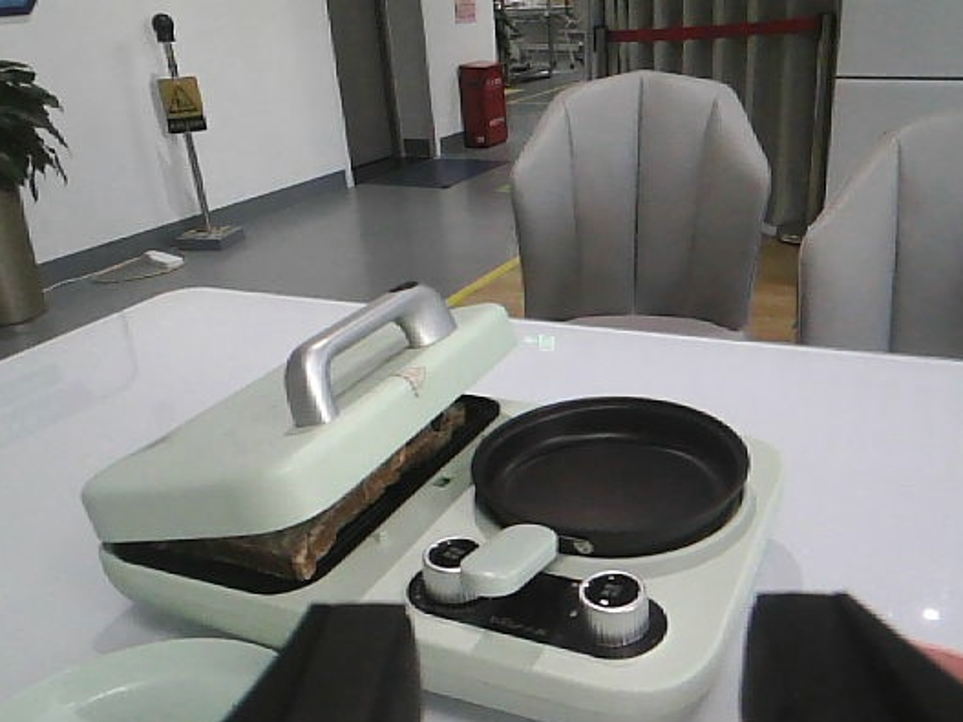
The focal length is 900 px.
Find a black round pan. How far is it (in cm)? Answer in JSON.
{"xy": [631, 476], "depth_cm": 55.6}
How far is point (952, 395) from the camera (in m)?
0.773
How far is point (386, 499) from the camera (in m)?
0.534
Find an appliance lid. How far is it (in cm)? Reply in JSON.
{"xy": [238, 470], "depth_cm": 43.5}
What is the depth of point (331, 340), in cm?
47.0
